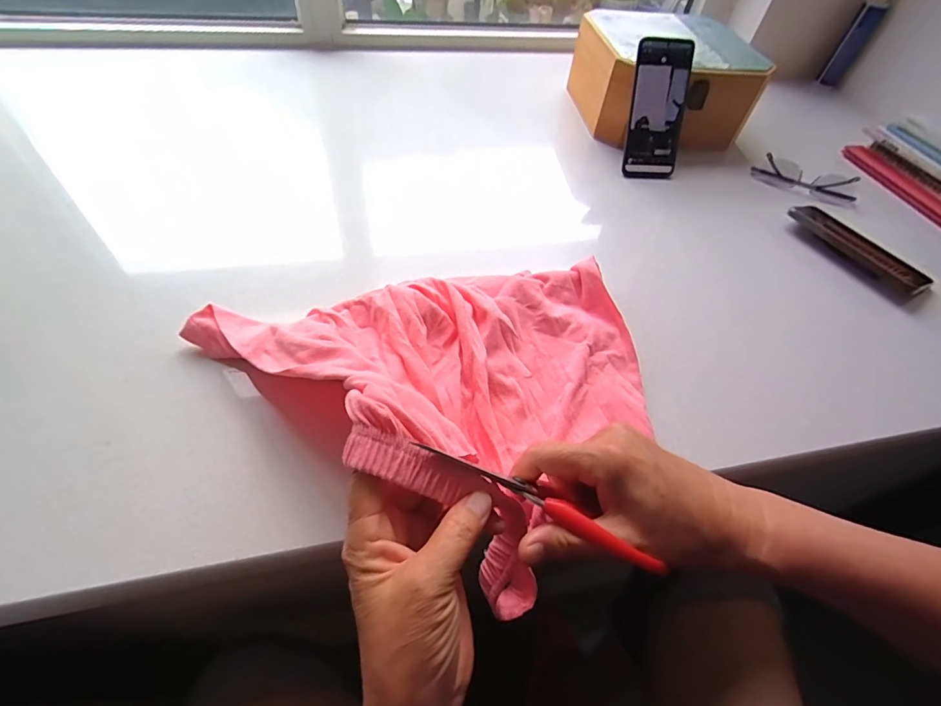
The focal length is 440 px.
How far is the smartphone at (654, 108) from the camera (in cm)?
59.8
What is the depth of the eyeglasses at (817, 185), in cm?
64.3
